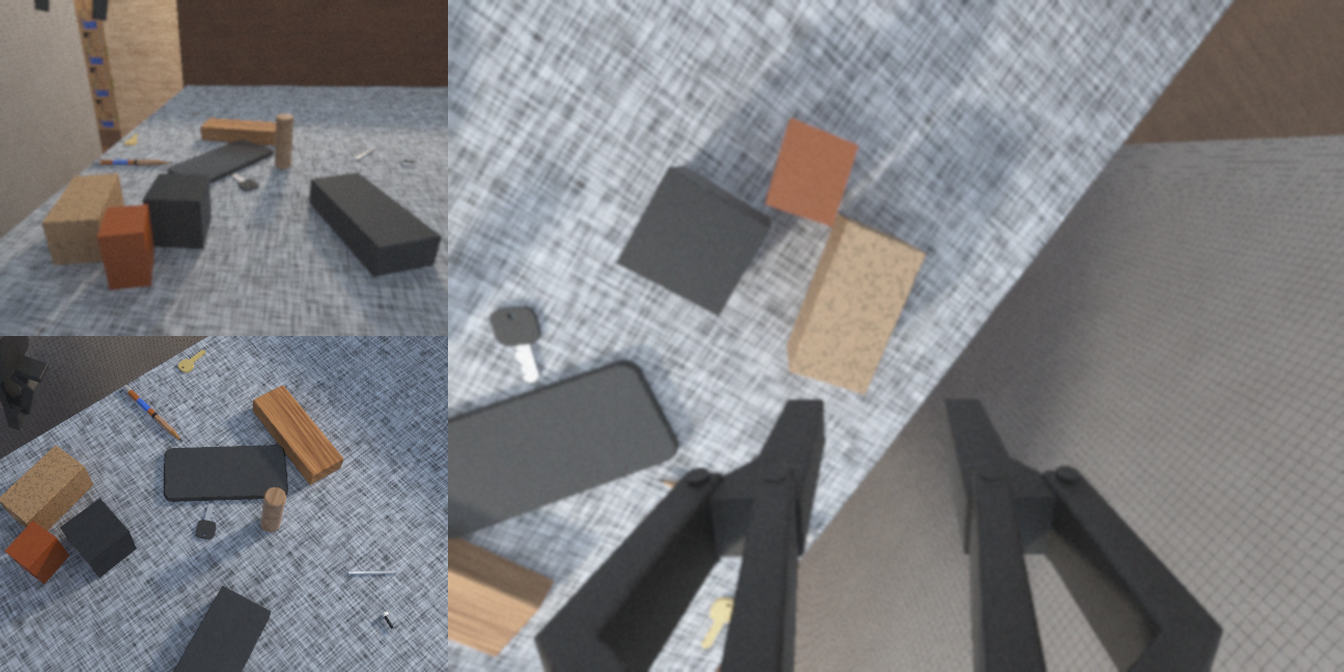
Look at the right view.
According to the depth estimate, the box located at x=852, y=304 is 0.298 metres from the camera.
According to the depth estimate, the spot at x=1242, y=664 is 0.406 metres from the camera.
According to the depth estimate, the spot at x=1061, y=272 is 0.896 metres from the camera.
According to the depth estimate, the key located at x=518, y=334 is 0.303 metres from the camera.
